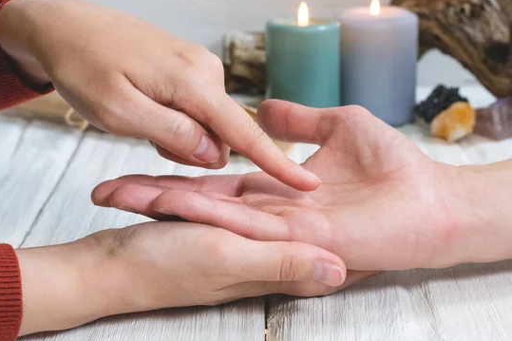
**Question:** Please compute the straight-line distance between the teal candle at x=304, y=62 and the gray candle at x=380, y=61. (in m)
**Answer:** 0.067 meters

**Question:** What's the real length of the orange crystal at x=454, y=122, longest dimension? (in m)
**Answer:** 0.042 meters

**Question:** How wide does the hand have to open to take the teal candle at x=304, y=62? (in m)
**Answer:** 0.065 meters

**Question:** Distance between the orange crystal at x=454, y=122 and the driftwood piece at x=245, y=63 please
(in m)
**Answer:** 0.213 meters

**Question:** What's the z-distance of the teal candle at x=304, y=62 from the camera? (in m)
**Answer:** 1.021 meters

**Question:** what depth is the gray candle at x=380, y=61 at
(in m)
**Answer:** 1.021 meters

